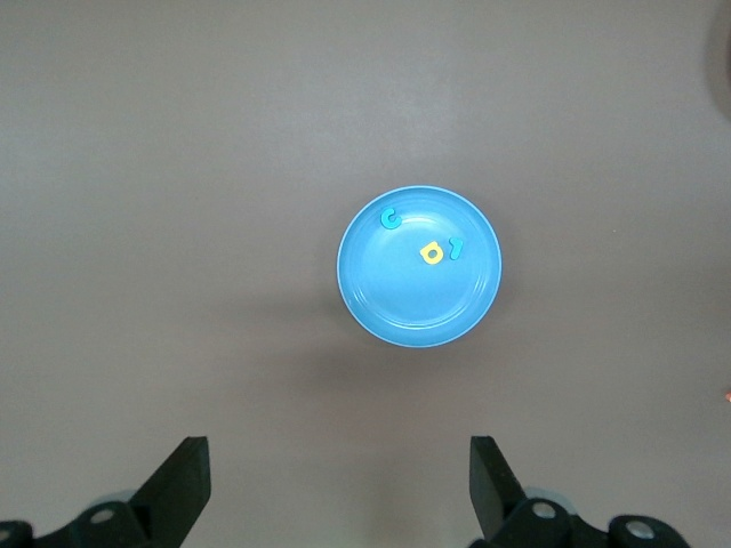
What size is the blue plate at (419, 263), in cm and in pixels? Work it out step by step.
Actual size ≈ 19.6 cm
Edge pixels: (337, 266), (500, 266)
Size in pixels = 500 − 337 = 163 px
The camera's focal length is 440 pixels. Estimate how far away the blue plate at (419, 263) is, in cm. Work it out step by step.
Depth = focal length × actual size ÷ size in pixels = 440 × 19.6 ÷ 163 = 52.9 cm
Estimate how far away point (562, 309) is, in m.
0.561
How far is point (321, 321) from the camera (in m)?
0.570
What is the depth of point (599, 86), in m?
0.511
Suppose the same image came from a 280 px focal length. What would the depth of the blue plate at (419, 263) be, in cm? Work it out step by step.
Depth = focal length × actual size ÷ size in pixels = 280 × 19.6 ÷ 163 = 33.7 cm
